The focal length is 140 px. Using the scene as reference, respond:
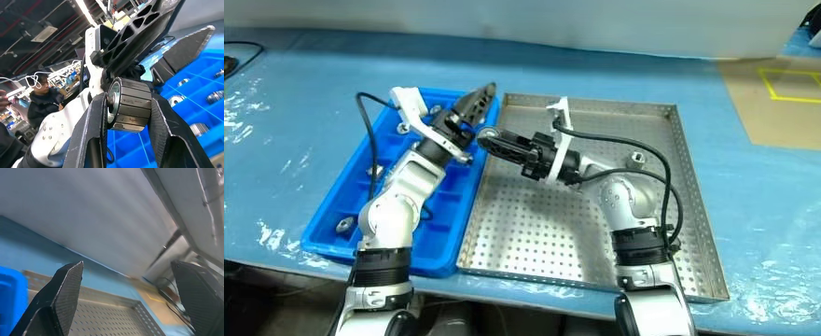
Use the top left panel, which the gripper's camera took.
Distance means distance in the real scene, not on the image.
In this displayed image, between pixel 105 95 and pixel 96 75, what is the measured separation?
4.0 centimetres

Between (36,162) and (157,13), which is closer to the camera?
(157,13)

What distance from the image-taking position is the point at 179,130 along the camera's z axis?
2.41 inches

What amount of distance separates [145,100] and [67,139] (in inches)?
5.39

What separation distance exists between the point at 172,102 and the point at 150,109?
0.651 ft

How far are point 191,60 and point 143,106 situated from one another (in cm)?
7.1

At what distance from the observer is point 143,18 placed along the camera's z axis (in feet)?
0.27

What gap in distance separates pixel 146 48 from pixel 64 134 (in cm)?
15.1

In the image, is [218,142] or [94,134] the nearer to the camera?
[94,134]

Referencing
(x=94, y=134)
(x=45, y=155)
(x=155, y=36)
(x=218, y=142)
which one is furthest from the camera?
(x=45, y=155)

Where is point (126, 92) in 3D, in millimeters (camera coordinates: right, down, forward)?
(10, 5, 83)

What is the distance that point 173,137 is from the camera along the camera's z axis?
59 millimetres

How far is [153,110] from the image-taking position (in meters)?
0.08

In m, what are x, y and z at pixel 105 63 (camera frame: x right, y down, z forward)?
(-0.004, -0.018, 0.120)

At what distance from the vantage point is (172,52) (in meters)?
0.13

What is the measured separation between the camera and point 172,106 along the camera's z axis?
246 millimetres

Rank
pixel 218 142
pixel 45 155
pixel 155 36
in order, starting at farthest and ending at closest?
pixel 45 155, pixel 218 142, pixel 155 36

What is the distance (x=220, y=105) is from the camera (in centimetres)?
18.9

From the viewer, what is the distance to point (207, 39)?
0.10 m

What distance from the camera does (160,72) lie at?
5.66 inches

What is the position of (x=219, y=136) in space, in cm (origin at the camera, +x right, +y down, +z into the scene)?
(11.2, 5.3, 13.9)

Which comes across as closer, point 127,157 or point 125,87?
point 125,87
